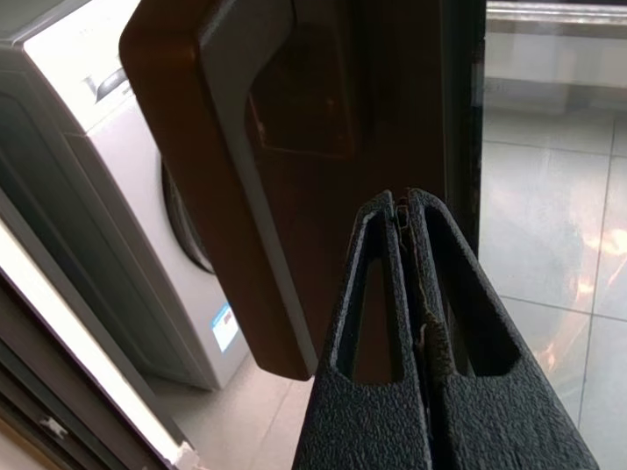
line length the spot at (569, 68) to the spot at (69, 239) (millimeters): 1497
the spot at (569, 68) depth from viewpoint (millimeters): 1695
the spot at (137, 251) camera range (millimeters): 943
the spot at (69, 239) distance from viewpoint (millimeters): 1017
